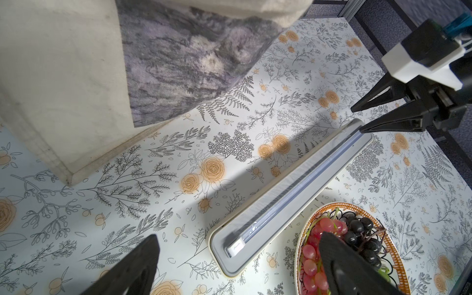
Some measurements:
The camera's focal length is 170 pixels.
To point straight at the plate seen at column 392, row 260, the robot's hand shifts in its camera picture down.
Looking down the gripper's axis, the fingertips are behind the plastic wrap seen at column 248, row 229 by 7.6 cm.
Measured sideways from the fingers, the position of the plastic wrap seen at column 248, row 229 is 1.2 cm to the right.
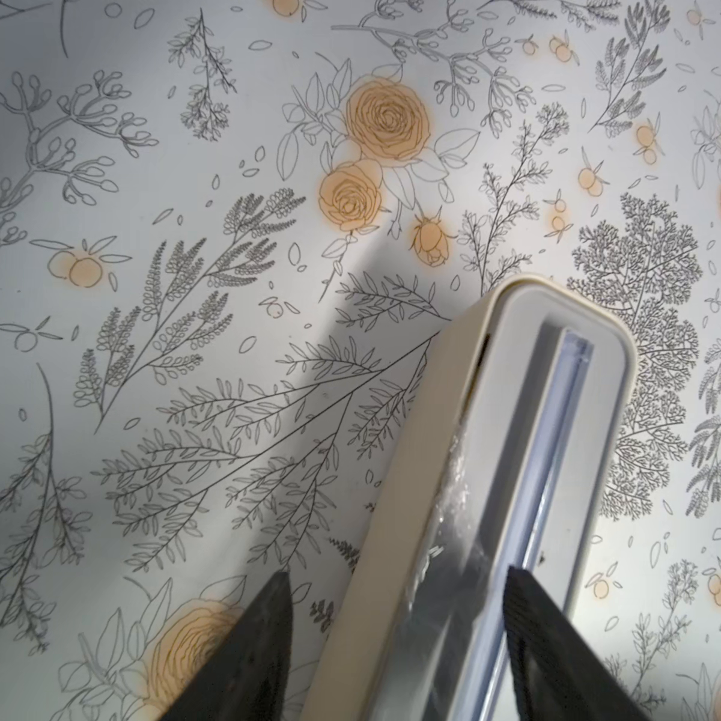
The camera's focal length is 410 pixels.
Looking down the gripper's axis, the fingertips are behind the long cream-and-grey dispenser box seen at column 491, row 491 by 2.2 cm.
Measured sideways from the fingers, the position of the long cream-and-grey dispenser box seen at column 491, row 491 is 2.6 cm to the right.
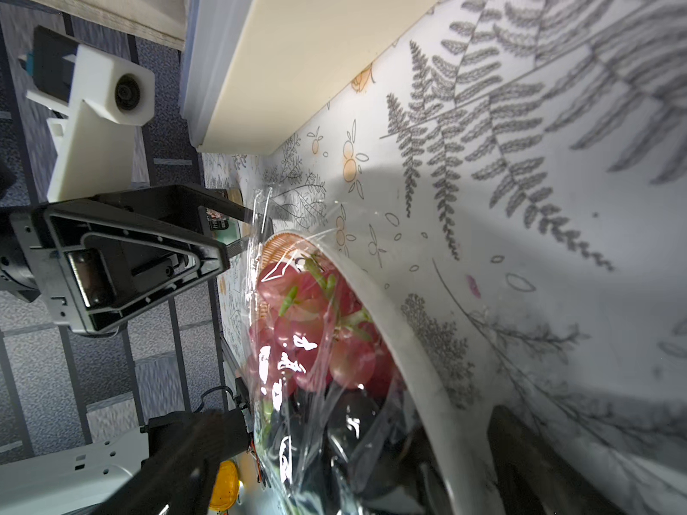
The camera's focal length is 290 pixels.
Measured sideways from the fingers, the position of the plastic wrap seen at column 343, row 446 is 0.4 cm to the left.
